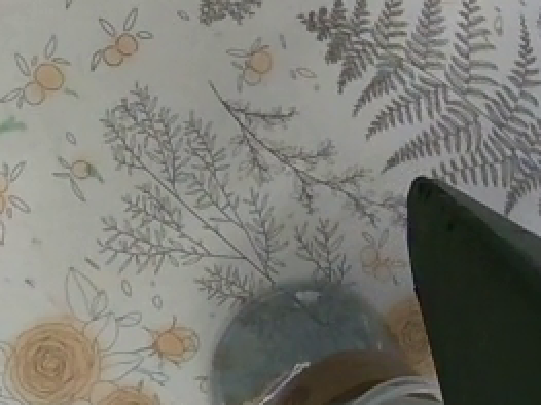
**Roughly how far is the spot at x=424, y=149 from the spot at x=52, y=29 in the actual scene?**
182 mm

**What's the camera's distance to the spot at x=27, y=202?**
350 mm

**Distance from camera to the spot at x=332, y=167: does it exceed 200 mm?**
Yes

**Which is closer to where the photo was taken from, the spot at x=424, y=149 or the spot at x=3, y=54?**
The spot at x=3, y=54

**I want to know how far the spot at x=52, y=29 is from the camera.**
340 mm

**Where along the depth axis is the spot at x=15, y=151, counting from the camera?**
345 mm

